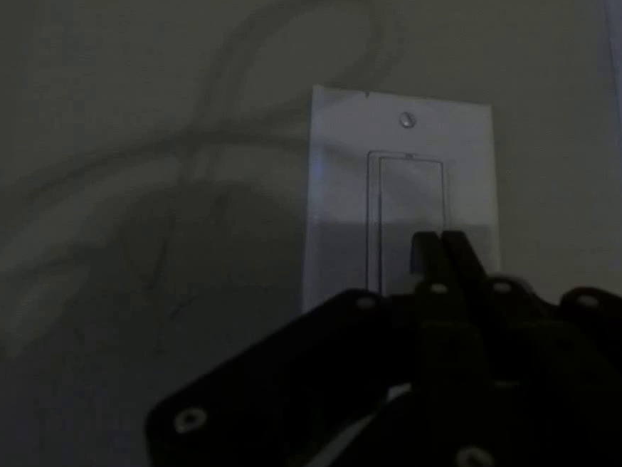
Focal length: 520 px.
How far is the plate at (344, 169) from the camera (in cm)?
22.3
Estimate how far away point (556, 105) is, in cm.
24.3
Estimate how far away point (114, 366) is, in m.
0.179
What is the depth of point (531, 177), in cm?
23.1
